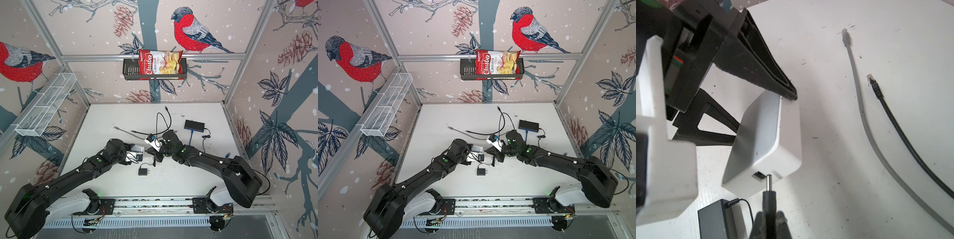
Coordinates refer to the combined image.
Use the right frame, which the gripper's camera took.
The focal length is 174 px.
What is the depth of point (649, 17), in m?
0.11
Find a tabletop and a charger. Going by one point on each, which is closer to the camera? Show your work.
Tabletop: at (924, 49), depth ≈ 33.0 cm
Charger: at (716, 225), depth ≈ 19.9 cm
Comparison: 19.9 < 33.0
Closer: charger
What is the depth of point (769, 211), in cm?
9.5
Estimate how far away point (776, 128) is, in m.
0.12
